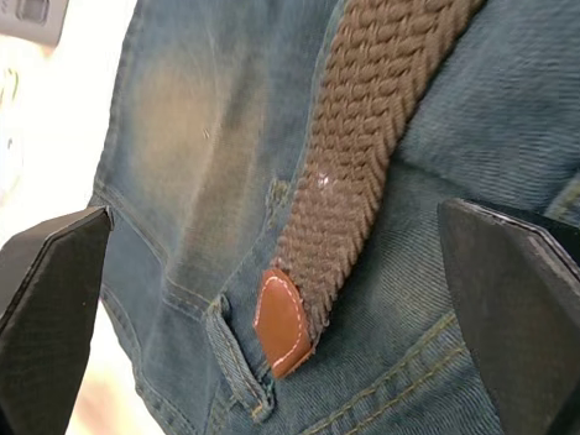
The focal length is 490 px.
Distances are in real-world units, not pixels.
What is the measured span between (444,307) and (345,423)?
50 mm

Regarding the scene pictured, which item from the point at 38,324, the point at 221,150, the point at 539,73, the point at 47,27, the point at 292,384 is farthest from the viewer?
the point at 47,27

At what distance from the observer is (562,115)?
0.089m

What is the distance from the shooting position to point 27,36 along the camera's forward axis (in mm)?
505

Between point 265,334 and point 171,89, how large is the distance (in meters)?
0.169

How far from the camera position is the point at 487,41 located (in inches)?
3.87

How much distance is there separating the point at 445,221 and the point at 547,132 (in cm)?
2.4

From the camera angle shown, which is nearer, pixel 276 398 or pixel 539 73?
pixel 539 73

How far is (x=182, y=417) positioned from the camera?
0.745ft

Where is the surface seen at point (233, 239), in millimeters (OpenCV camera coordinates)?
(-24, 9, 202)

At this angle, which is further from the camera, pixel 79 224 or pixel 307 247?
pixel 307 247

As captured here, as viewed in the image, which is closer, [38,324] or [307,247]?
[38,324]

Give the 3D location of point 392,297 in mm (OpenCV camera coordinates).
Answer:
(26, 20, 126)

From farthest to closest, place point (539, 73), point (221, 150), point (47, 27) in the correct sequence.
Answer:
point (47, 27) → point (221, 150) → point (539, 73)

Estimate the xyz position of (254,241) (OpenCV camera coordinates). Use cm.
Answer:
(-1.4, 0.9, 19.0)

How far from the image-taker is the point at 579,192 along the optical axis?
8.9cm

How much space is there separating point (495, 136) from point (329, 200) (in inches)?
1.90

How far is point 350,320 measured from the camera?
13.8 centimetres

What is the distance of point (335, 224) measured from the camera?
0.133m

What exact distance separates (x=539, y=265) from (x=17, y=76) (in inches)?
33.12

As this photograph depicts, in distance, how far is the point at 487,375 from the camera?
0.086 metres

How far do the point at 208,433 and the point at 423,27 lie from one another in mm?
180

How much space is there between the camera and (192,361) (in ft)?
0.724
